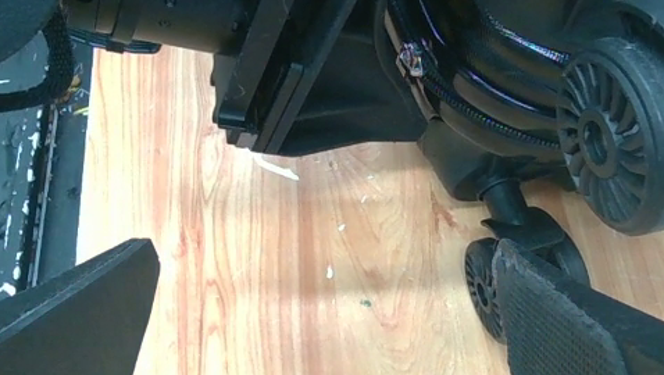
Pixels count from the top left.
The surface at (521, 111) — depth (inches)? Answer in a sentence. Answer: Relative to the camera, the surface at (521, 111) sits at a depth of 8.1 inches.
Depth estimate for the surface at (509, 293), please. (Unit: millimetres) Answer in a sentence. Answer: Seen from the camera, the surface at (509, 293) lies at a depth of 133 millimetres.
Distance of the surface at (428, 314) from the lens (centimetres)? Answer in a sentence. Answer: From where the picture was taken, the surface at (428, 314) is about 31.3 centimetres away.
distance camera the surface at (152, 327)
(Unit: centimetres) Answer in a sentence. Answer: The surface at (152, 327) appears at a camera distance of 31.3 centimetres.
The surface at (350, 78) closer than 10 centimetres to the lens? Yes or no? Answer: No
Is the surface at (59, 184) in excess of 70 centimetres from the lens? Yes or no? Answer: No
